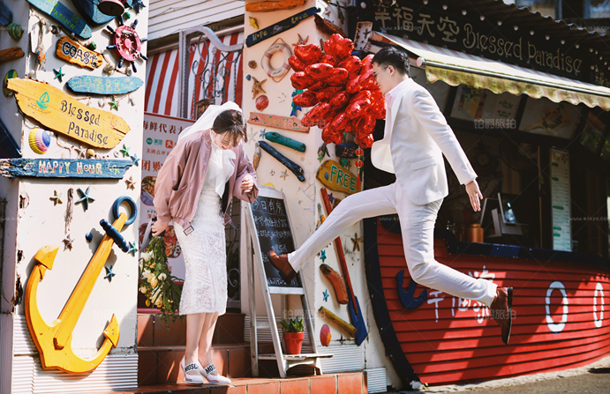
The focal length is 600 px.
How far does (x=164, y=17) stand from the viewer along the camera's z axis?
1005 centimetres

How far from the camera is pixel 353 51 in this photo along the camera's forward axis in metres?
6.46

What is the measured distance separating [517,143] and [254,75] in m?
4.70

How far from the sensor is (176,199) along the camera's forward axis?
14.9ft

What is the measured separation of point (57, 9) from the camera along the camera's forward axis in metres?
4.58

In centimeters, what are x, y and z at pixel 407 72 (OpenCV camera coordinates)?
(74, -90, 436)

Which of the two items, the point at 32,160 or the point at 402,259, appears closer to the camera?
the point at 32,160

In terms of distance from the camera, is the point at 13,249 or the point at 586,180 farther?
the point at 586,180

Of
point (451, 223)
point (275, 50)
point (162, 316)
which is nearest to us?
point (162, 316)

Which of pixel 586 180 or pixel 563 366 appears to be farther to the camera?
pixel 586 180

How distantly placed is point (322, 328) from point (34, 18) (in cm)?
371

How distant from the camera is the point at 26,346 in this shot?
4.18m

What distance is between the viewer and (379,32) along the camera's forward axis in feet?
22.4

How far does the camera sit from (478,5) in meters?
7.61

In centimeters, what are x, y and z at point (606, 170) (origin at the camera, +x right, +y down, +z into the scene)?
(512, -45, 1027)

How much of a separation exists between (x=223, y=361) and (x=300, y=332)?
2.45 feet

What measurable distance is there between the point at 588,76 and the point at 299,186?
19.0 ft

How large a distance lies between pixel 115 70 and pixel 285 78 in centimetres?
206

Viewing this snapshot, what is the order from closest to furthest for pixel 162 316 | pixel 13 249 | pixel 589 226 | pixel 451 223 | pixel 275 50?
pixel 13 249 → pixel 162 316 → pixel 275 50 → pixel 451 223 → pixel 589 226

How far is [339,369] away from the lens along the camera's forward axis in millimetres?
5996

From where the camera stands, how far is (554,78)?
7.80 meters

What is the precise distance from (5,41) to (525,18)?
6.49 meters

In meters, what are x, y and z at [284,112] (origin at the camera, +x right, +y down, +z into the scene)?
(-0.22, -0.91, 6.46)
